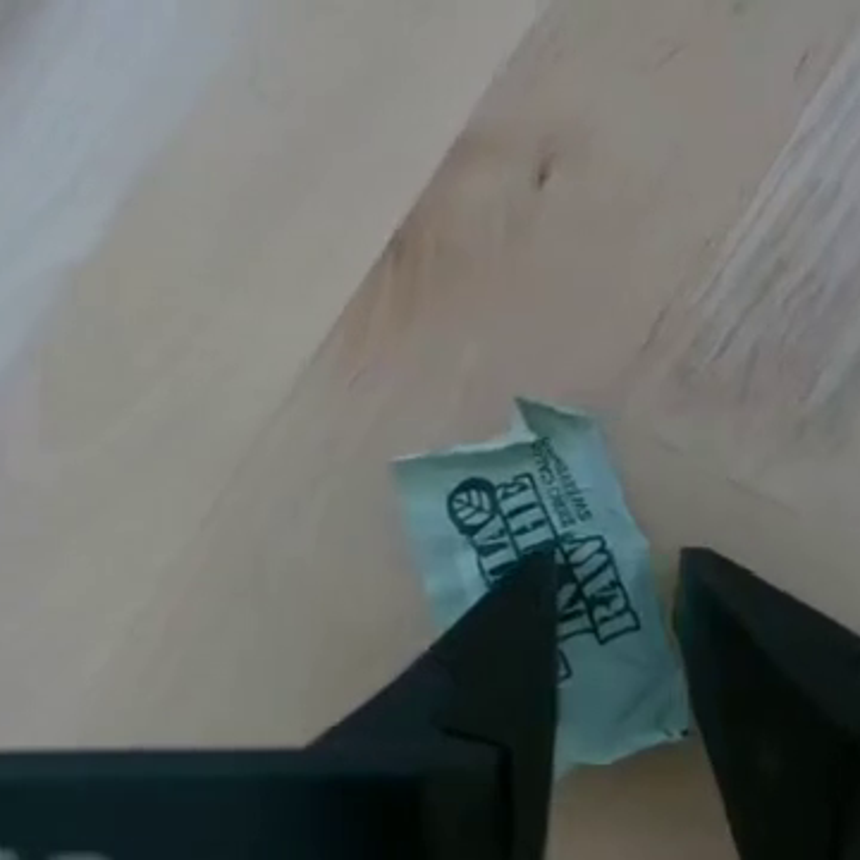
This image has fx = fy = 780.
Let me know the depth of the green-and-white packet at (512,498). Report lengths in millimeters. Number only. 90
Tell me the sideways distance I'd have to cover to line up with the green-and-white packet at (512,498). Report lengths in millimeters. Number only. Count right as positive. -13
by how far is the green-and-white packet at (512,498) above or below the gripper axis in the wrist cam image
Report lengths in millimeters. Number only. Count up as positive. 18
